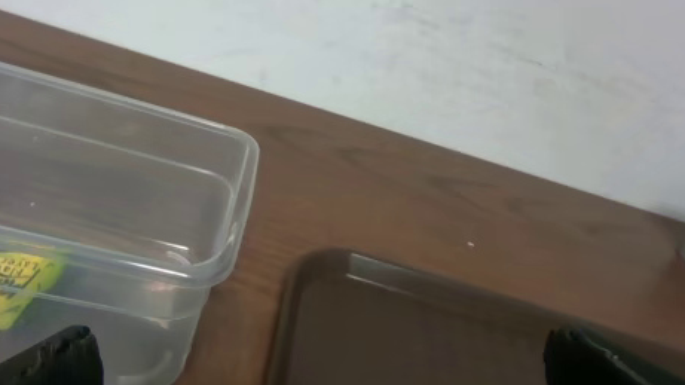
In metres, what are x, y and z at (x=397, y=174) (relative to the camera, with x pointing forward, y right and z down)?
(0.536, 0.060, -0.020)

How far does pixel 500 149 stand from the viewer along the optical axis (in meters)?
0.649

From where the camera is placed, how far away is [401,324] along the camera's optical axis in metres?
0.347

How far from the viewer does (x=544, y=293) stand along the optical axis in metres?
0.442

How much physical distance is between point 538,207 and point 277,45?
0.369m

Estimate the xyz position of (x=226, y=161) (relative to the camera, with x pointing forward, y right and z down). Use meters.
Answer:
(0.296, -0.072, -0.019)

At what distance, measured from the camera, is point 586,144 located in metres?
0.647

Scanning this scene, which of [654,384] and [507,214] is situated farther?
[507,214]

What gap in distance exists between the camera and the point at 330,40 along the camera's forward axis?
57.3 centimetres

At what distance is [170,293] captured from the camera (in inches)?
7.84

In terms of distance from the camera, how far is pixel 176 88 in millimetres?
535

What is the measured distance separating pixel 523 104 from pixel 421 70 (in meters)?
0.140

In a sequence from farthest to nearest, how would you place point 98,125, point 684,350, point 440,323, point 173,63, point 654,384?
point 173,63 → point 684,350 → point 440,323 → point 98,125 → point 654,384

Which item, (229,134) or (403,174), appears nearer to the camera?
(229,134)

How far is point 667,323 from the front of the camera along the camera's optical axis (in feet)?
1.541

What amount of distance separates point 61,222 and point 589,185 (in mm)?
642

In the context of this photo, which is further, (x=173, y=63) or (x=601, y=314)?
(x=173, y=63)

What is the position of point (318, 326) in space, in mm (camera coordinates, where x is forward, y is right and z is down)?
(320, -16, 88)

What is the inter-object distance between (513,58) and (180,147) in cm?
44.1

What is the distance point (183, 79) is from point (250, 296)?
1.103 ft

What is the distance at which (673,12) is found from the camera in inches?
22.00

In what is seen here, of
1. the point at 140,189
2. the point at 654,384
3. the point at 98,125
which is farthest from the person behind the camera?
the point at 140,189

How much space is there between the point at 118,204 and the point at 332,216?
18.2 cm
